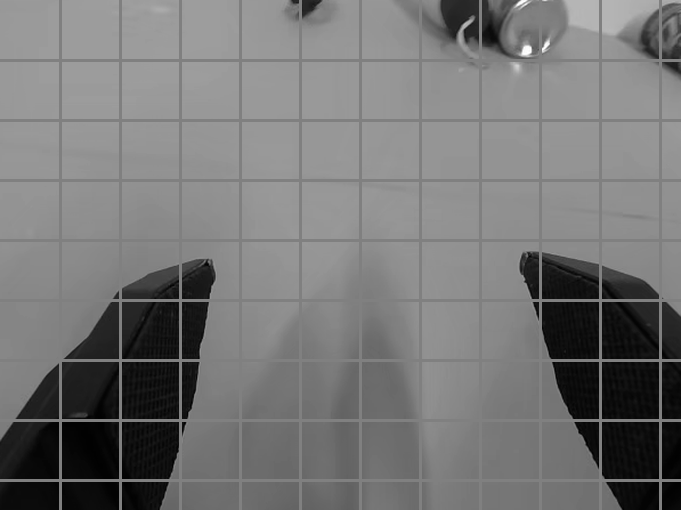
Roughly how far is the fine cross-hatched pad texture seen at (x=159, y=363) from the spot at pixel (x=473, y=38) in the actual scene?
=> About 44.5 cm, straight-line.
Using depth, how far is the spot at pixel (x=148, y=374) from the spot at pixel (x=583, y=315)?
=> approx 7.2 cm
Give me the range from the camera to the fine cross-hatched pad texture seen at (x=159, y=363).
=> The depth is 7.0 cm.
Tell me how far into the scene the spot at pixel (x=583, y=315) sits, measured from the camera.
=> The depth is 7.9 cm.
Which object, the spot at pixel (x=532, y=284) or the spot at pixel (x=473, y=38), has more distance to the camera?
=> I'd go with the spot at pixel (x=473, y=38).
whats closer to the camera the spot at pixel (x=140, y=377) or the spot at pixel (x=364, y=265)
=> That would be the spot at pixel (x=140, y=377).
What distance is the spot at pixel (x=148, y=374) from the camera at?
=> Its depth is about 6.6 cm.
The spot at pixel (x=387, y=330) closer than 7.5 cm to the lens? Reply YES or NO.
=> NO.
